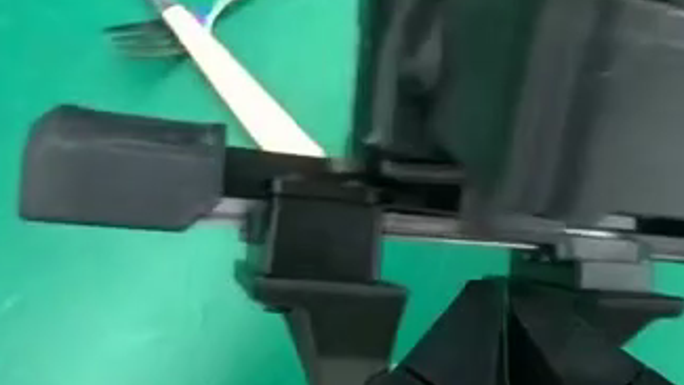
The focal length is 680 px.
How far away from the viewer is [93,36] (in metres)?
0.346

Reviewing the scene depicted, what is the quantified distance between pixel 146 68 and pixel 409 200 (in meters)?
0.234

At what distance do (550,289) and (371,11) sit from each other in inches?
3.11

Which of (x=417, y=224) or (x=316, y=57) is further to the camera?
(x=316, y=57)

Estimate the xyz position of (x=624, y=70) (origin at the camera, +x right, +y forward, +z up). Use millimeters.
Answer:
(38, 87, 16)

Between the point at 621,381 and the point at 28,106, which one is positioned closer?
the point at 621,381

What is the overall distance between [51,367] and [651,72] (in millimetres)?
256

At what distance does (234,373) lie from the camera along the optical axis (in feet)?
0.925

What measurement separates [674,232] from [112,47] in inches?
10.97

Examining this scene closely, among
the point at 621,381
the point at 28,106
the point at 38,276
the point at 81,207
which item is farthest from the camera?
the point at 28,106

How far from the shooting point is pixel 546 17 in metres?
0.089

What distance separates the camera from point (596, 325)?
0.151m

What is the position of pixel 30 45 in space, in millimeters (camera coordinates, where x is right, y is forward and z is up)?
(-143, 339, 69)

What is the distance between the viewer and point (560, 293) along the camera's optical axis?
15.8cm

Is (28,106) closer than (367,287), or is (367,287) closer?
(367,287)

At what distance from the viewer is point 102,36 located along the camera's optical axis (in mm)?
346

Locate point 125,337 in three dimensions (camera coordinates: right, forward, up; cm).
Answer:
(-8.4, 28.4, -5.8)

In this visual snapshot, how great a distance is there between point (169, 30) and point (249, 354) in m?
0.167

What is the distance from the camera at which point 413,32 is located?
0.136m

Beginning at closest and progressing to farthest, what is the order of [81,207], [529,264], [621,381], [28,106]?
1. [621,381]
2. [81,207]
3. [529,264]
4. [28,106]

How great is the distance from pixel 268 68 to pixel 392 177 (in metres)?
0.223

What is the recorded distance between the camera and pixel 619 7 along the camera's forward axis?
0.085 m

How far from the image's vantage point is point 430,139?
13.4cm
